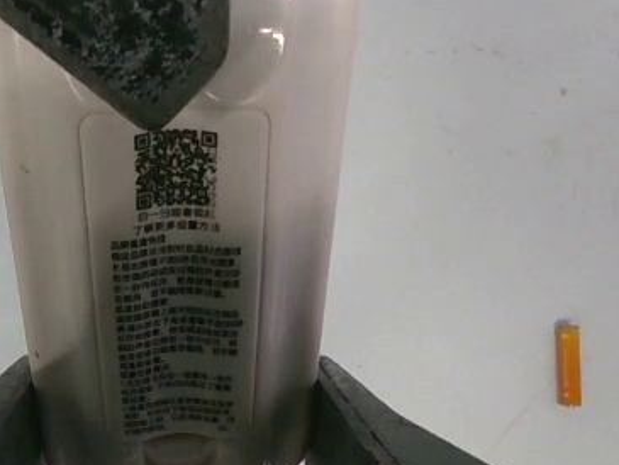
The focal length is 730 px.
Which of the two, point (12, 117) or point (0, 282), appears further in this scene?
point (0, 282)

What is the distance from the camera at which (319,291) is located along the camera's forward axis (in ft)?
0.38

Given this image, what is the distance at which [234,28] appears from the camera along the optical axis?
9.0cm

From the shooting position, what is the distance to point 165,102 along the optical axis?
77 millimetres

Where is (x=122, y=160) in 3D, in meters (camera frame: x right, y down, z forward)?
(-0.024, -0.009, 0.093)

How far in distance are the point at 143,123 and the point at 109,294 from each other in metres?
0.03

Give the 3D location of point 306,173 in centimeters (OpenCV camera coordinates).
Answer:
(-0.1, -0.8, 10.2)

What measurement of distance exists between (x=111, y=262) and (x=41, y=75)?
0.088ft

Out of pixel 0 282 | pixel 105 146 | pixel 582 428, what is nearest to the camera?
pixel 105 146

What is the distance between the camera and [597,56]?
0.48 m

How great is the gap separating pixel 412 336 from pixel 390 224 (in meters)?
0.06

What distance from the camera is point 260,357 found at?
11.3cm

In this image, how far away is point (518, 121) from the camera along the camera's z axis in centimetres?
44.2

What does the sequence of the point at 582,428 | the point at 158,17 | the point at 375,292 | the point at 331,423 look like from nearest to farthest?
1. the point at 158,17
2. the point at 331,423
3. the point at 375,292
4. the point at 582,428

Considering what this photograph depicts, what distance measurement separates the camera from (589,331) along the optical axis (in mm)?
430

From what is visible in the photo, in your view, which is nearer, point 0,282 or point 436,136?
point 0,282

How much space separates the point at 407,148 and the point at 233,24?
326mm

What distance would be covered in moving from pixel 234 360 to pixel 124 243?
27 mm

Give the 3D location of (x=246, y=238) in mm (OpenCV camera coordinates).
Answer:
(-9, 1, 103)

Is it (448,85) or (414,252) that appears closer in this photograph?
(414,252)

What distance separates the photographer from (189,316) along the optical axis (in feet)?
0.35

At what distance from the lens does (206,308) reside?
106mm
